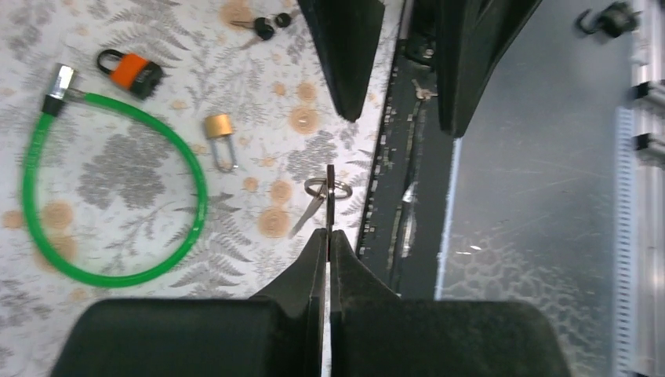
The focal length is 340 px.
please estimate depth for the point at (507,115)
About 22.3 inches

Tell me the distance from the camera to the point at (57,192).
About 14.7 inches

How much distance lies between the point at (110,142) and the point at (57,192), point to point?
About 3.0 inches

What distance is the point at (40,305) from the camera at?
About 13.9 inches

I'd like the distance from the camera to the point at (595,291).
About 21.9 inches

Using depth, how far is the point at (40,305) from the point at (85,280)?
About 2.0 inches

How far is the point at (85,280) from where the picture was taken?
About 14.0 inches

